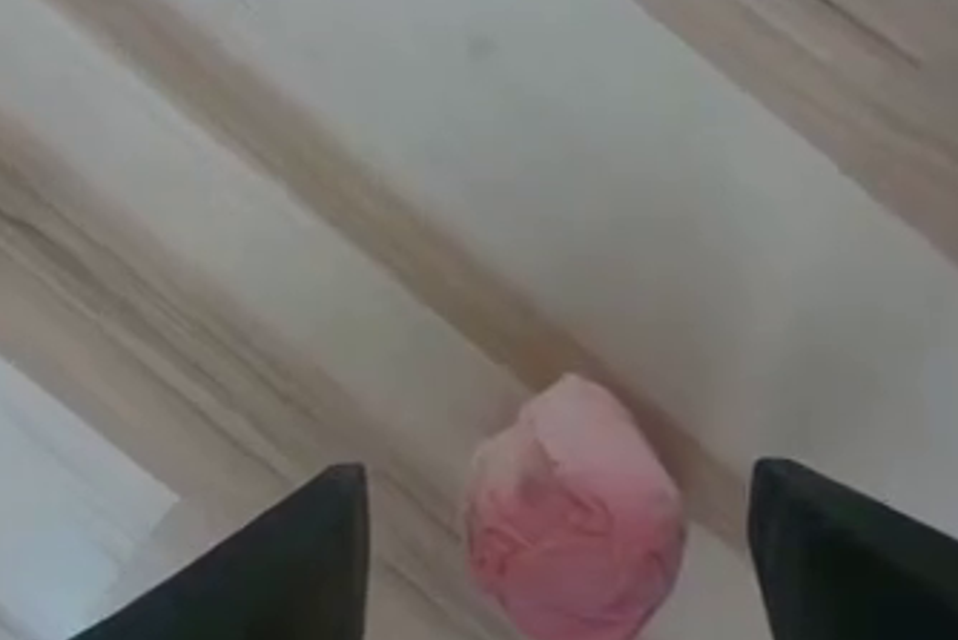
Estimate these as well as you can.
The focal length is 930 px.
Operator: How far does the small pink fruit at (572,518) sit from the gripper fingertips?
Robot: 5 millimetres
